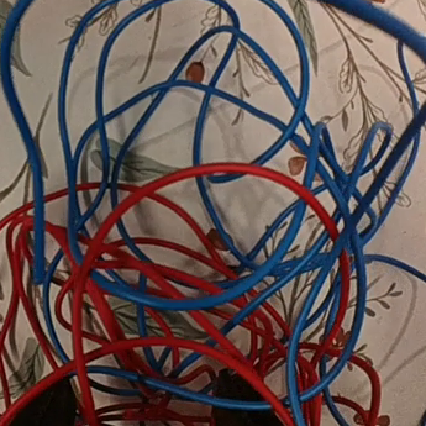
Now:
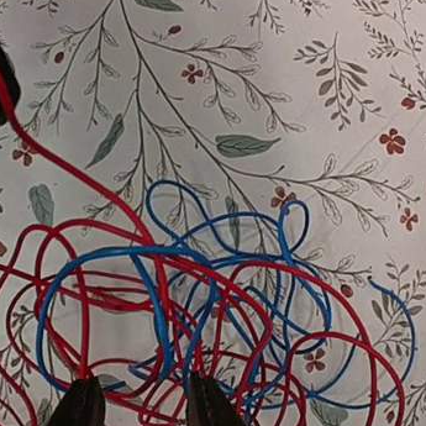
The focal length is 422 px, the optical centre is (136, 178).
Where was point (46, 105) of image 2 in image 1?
out of view
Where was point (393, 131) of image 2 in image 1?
out of view
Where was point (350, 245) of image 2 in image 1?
out of view
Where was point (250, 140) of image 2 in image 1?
out of view
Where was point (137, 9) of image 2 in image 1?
out of view
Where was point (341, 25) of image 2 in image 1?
out of view
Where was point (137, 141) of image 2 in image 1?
out of view
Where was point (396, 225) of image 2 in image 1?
out of view
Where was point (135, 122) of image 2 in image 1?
out of view
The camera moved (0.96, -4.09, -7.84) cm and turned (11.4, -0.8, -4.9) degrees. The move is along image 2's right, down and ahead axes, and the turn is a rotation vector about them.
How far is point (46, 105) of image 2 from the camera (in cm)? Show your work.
Match in image 1: out of view, so can't triangulate
Depth ≈ 23.4 cm
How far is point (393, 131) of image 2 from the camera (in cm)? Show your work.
Match in image 1: out of view, so can't triangulate
Depth ≈ 21.3 cm
